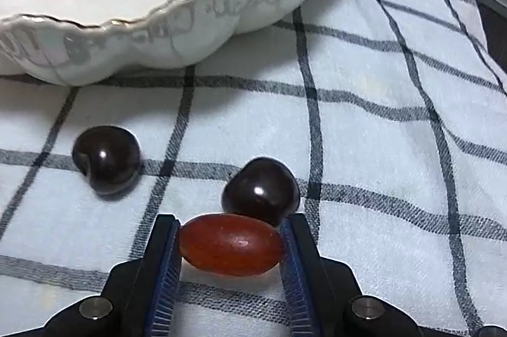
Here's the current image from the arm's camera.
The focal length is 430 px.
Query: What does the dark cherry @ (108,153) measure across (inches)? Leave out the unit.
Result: 1.0
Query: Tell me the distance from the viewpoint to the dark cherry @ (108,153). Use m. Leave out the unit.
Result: 0.160
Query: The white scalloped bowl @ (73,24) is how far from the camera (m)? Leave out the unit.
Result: 0.142
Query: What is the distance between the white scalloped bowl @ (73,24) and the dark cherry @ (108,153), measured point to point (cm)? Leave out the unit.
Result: 5.1
